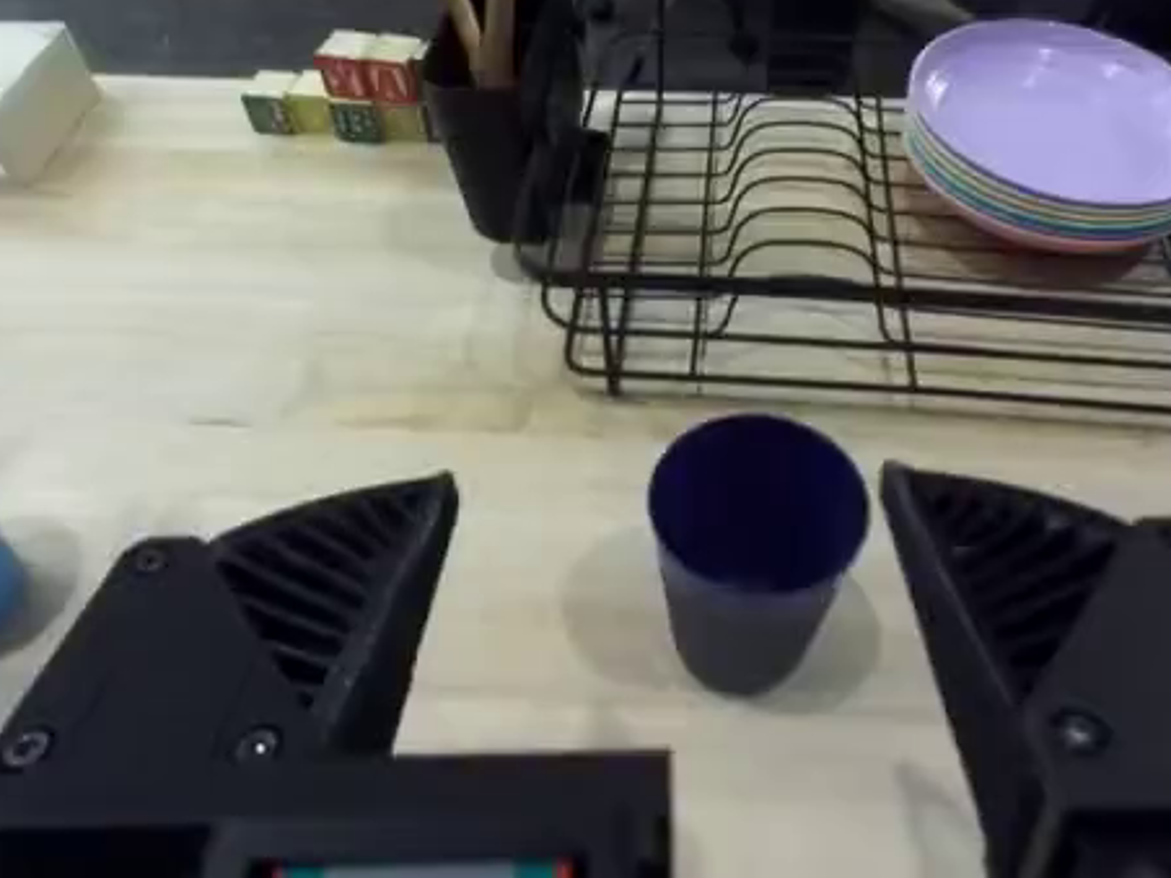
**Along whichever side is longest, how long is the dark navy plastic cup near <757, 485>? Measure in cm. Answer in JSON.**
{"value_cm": 10.2}

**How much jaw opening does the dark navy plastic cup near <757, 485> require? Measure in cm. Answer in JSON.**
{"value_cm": 7.2}

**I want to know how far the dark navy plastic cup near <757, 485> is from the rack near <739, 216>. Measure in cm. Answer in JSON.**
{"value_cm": 25.5}

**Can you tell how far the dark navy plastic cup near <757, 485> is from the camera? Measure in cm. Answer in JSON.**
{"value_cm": 37.3}

